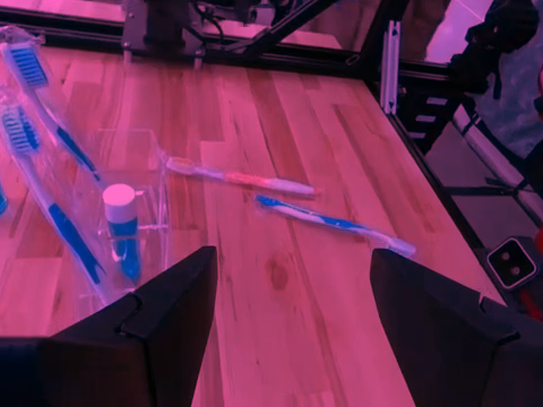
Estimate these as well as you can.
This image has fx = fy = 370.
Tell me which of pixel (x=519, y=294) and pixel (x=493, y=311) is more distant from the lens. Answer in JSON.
{"result": "pixel (x=519, y=294)"}

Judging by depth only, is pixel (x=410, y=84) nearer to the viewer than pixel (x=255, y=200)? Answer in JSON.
{"result": false}

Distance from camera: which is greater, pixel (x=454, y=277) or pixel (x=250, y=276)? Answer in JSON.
{"result": "pixel (x=454, y=277)"}

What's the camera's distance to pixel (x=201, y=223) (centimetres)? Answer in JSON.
{"result_cm": 38.4}

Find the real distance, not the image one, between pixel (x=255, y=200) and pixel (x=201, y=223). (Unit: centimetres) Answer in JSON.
{"result_cm": 7.1}

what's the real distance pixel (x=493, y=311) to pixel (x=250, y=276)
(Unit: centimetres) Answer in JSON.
{"result_cm": 29.6}

